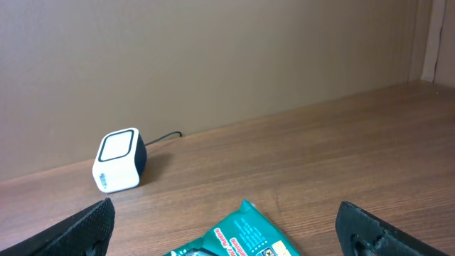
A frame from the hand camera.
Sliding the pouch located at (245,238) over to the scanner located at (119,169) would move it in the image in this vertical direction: up.
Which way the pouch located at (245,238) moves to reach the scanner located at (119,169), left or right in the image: left.
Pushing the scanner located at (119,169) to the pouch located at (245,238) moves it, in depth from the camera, closer
